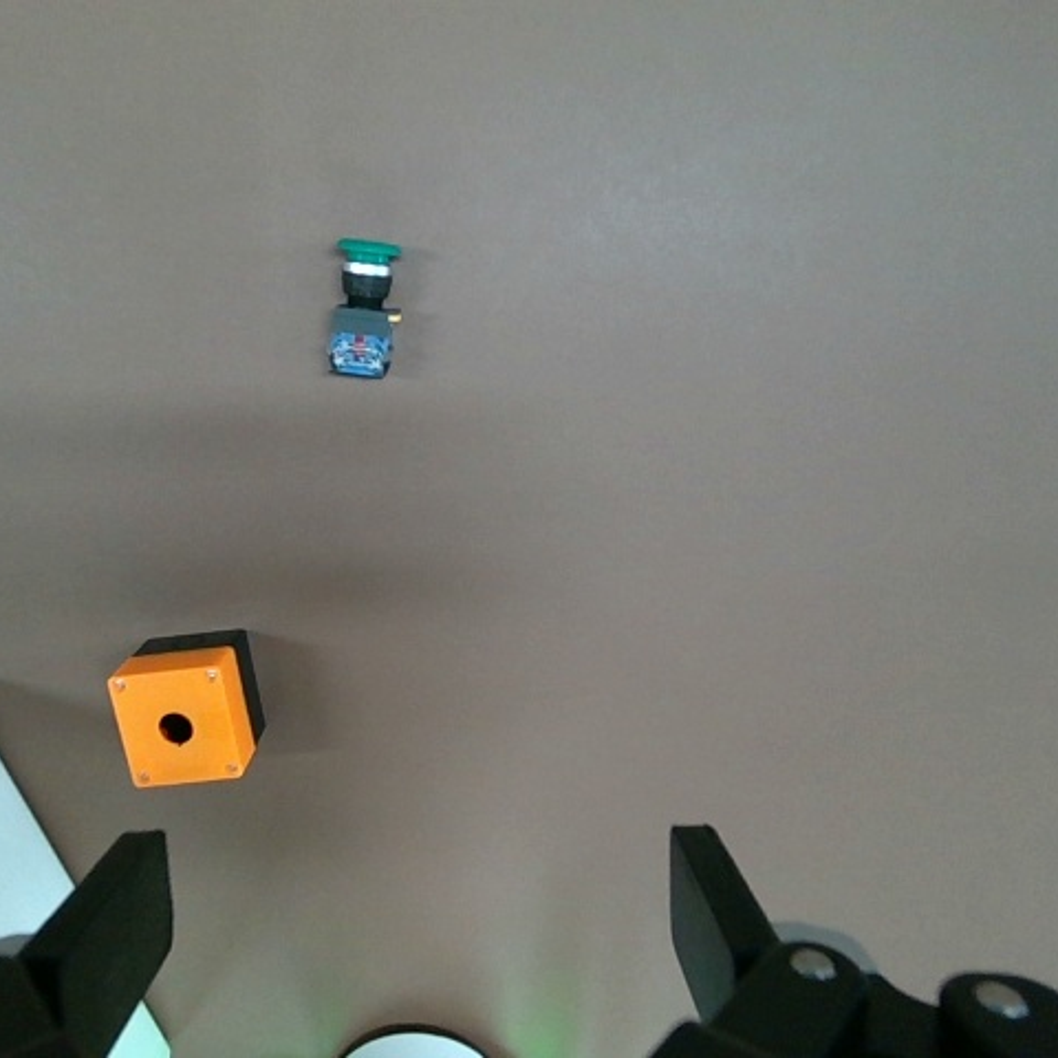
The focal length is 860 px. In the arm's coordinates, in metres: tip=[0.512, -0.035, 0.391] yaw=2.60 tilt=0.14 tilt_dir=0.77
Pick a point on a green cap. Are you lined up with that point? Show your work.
Green cap: at (362, 252)
Spot straight below the gripper: (476, 468)
Offset right in the image ≈ -0.065 m
Offset up in the image ≈ 0.133 m
Image right, in the arm's axes = (cos(yaw), sin(yaw)) = (cos(2.60), sin(2.60)) = (-0.857, 0.516)
Image up, in the arm's axes = (-sin(yaw), cos(yaw)) = (-0.516, -0.857)
Move = offset right × image right + offset up × image up = -0.065 × (-0.857, 0.516) + 0.133 × (-0.516, -0.857) = (-0.013, -0.148) m
Target = tip + move = (0.512, -0.035) + (-0.013, -0.148) = (0.499, -0.183) m
Length of the move = √((-0.013)² + (-0.148)²) = 0.149 m
Lined up (within 0.02 m)? 0.149 ≥ 0.02, so no
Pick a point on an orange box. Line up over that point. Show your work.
Orange box: at (186, 695)
Spot straight below the gripper: (476, 468)
Offset right in the image ≈ -0.179 m
Offset up in the image ≈ -0.129 m
Image right, in the arm's axes = (cos(yaw), sin(yaw)) = (cos(2.60), sin(2.60)) = (-0.857, 0.516)
Image up, in the arm's axes = (-sin(yaw), cos(yaw)) = (-0.516, -0.857)
Move = offset right × image right + offset up × image up = -0.179 × (-0.857, 0.516) + (-0.129) × (-0.516, -0.857) = (0.220, 0.018) m
Target = tip + move = (0.512, -0.035) + (0.220, 0.018) = (0.732, -0.017) m
Length of the move = √(0.220² + 0.018²) = 0.221 m
Already lined up (within 0.02 m)? 0.221 ≥ 0.02, so no
